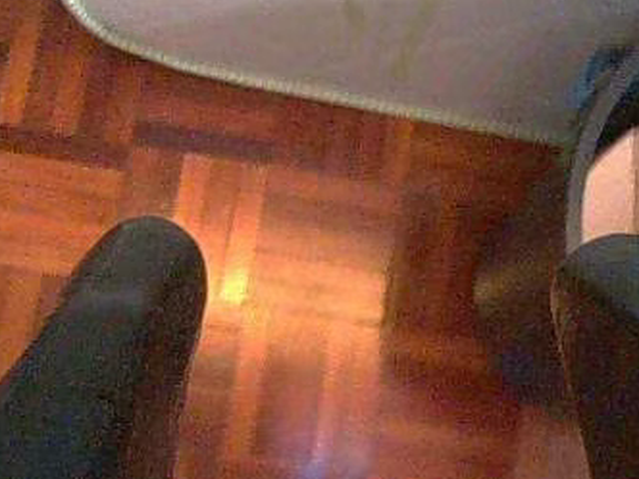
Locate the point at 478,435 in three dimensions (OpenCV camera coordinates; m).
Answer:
(0.134, 0.166, 0.659)

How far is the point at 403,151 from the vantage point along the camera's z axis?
2.273 feet

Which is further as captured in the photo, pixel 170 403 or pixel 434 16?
pixel 434 16

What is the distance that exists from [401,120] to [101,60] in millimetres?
269

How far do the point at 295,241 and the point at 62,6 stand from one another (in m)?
0.29

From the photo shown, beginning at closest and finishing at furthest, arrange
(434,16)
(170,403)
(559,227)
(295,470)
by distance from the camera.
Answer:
1. (170,403)
2. (559,227)
3. (434,16)
4. (295,470)

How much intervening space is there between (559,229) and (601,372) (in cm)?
32.9

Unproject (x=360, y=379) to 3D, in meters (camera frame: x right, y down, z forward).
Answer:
(0.034, 0.118, 0.658)

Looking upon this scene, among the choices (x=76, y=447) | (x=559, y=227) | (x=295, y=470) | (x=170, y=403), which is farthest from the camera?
(x=295, y=470)

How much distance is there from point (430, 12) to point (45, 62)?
361mm

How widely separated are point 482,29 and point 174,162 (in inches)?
11.58

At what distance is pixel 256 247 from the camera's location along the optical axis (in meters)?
0.67

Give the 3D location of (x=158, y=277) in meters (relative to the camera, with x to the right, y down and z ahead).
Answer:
(-0.017, 0.004, 0.085)

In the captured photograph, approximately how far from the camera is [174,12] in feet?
1.83

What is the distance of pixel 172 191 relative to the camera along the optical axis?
670 mm

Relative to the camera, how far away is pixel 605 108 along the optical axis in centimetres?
40.2

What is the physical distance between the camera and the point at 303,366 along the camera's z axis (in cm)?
65.6

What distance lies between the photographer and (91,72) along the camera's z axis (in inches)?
26.78

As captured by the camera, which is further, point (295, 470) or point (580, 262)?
point (295, 470)

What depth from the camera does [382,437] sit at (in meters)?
0.65

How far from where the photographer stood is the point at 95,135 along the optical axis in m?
0.67

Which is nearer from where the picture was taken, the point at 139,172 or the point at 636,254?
the point at 636,254

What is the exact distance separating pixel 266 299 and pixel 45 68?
27.9 centimetres
